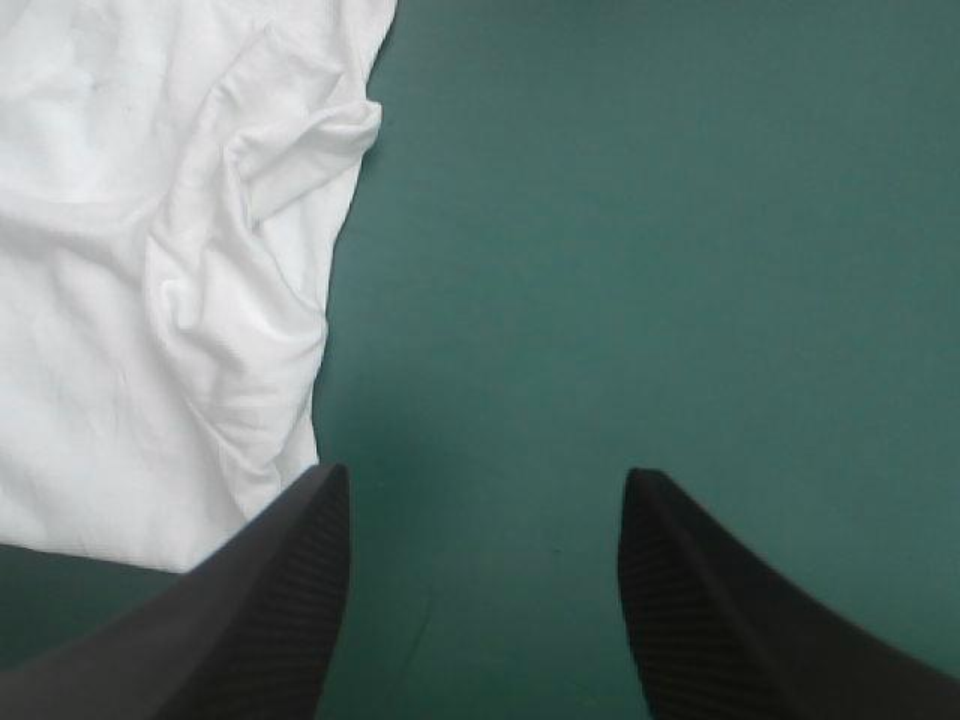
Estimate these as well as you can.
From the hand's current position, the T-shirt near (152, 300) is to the left.
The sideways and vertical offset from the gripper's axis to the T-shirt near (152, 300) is 134 mm left and 24 mm down.
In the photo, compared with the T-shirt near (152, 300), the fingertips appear lower.
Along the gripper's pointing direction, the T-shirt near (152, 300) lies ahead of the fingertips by 183 mm.
